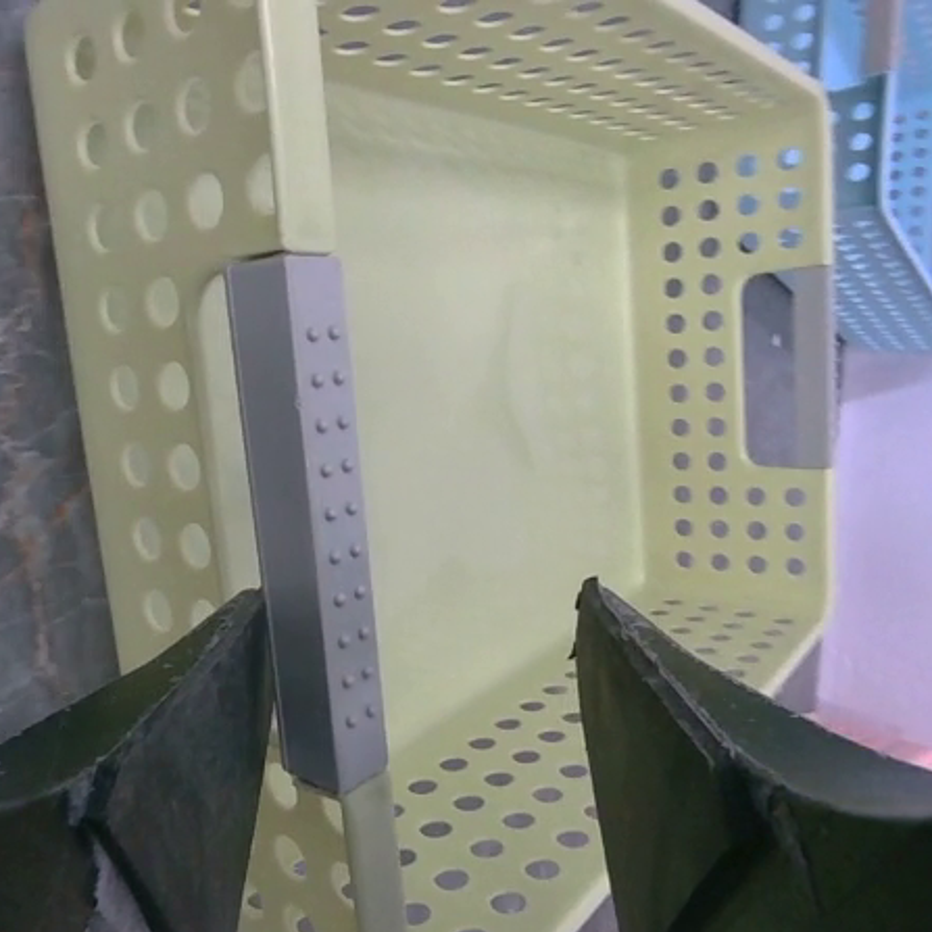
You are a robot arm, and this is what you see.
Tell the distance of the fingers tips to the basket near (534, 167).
9 inches

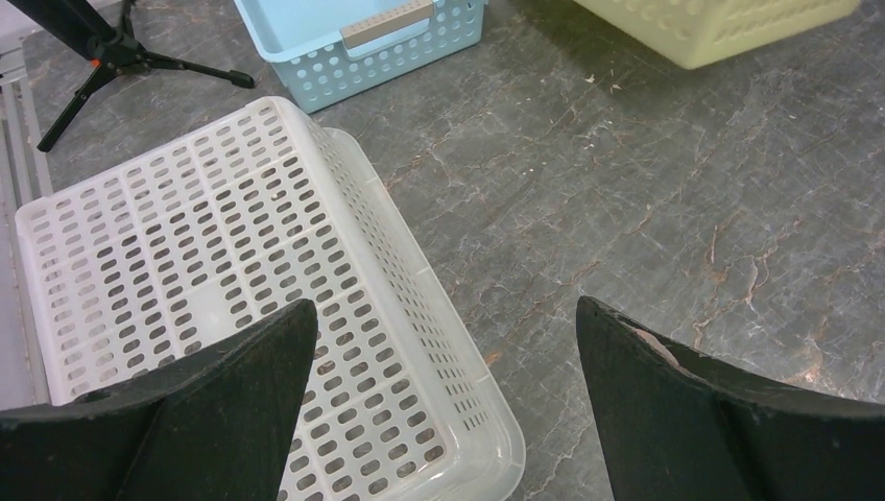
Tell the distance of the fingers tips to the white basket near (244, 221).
7 inches

